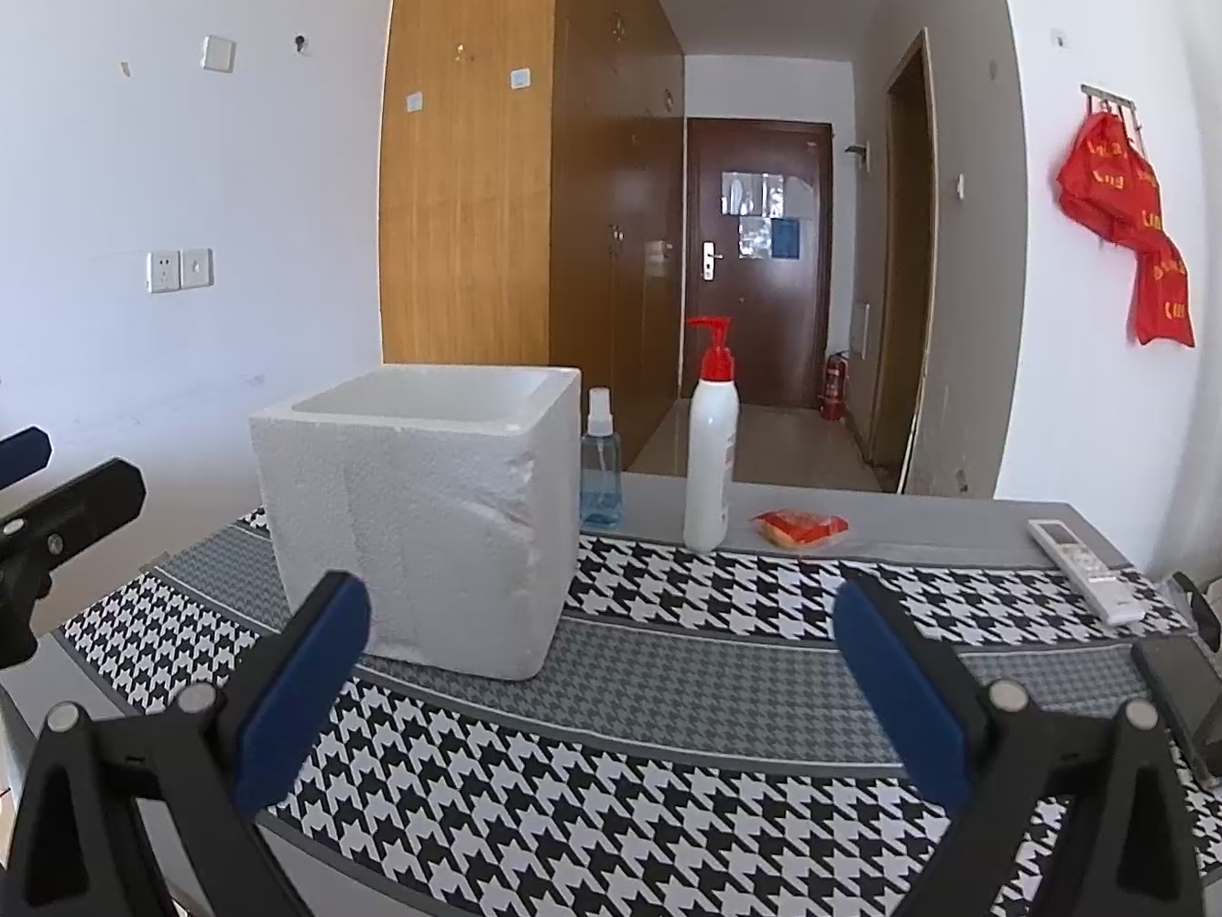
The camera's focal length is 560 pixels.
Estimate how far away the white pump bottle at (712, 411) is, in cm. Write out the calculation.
True span: about 19.9 cm
Edges: (708, 552), (716, 318)
Apparent span = sqrt((716 - 708)^2 + (552 - 318)^2) = 234 px
Depth = focal length * true span / apparent span = 560 * 19.9 / 234 = 47.6 cm
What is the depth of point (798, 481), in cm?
256.3
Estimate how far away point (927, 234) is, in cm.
232.6
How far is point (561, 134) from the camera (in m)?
1.482
